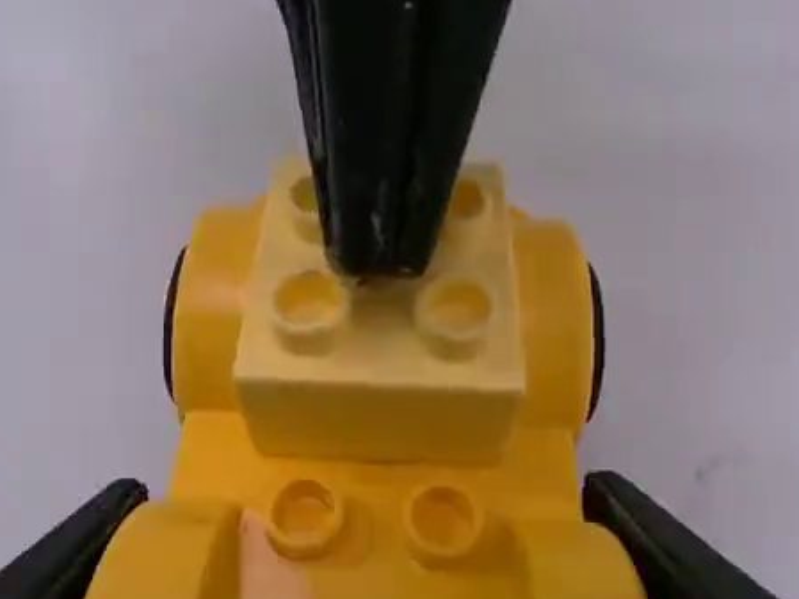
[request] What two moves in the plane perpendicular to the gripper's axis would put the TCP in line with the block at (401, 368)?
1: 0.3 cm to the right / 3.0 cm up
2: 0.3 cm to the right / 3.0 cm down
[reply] 1
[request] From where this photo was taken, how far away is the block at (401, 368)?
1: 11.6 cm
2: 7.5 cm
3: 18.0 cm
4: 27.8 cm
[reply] 2
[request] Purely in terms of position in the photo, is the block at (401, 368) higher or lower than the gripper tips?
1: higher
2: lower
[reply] 1
